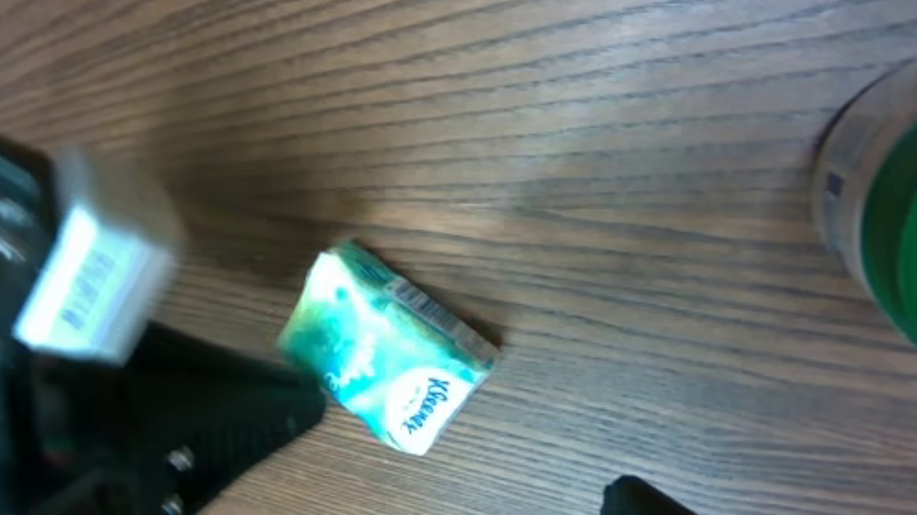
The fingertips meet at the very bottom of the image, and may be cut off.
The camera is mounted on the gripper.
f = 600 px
| the green-lidded jar @ [897, 160] lateral side relative to the gripper | Right |
| the green-lidded jar @ [897, 160] vertical alignment error from the gripper's centerline, hand camera | 4.6 cm up |
| fingertips to the green-lidded jar @ [897, 160] along approach axis | 4.0 cm |
| gripper approach distance the smaller tissue pack @ [399, 360] | 11.5 cm |
